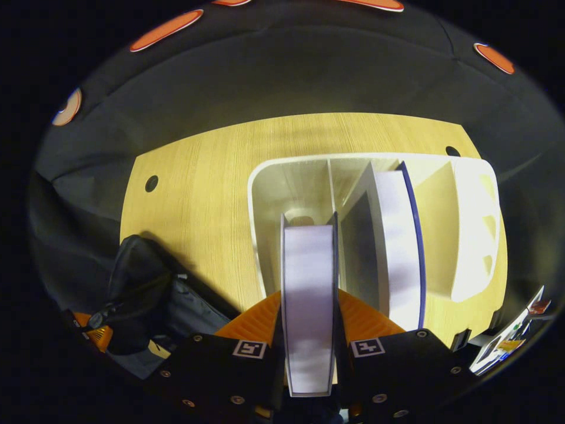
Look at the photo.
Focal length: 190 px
Quick one: the spot at (217, 155) or the spot at (279, 166), which is farther out from the camera?
(1) the spot at (217, 155) (2) the spot at (279, 166)
1
How far is the spot at (349, 146) away from the spot at (232, 221)?
(1) 0.308 m (2) 0.622 m (3) 0.152 m
1
How far off is the spot at (171, 260) from whoever took this picture?
(1) 0.364 m (2) 1.647 m (3) 0.602 m (4) 0.996 m
1
Report the depth value at the spot at (349, 146).
(1) 0.650 m (2) 0.376 m (3) 1.122 m
2
Estimate the real-world distance between the spot at (235, 253) and the spot at (279, 166).
(1) 0.500 m (2) 0.240 m (3) 0.346 m
2
distance camera the spot at (235, 253)
(1) 0.362 m (2) 1.202 m (3) 2.191 m (4) 0.659 m
1
If I drew a straight line from the spot at (298, 149) to the spot at (171, 260), how long would it be?
(1) 0.755 m (2) 0.400 m
2
Find the depth of the spot at (298, 149).
(1) 1.356 m (2) 0.213 m (3) 0.395 m (4) 0.732 m
3
